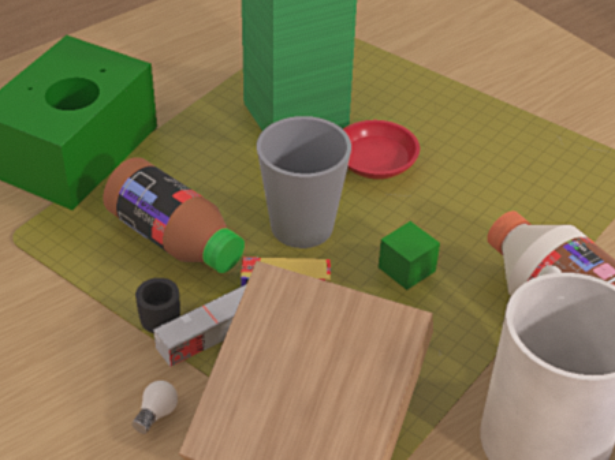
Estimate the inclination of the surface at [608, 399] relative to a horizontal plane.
About 90°
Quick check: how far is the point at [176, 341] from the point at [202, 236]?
About 86 millimeters
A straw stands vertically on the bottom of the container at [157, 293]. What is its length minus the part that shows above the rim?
About 20 millimeters
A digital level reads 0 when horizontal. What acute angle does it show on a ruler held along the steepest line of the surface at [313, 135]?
About 82°
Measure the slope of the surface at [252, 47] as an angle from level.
About 90°
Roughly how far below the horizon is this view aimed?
About 44°
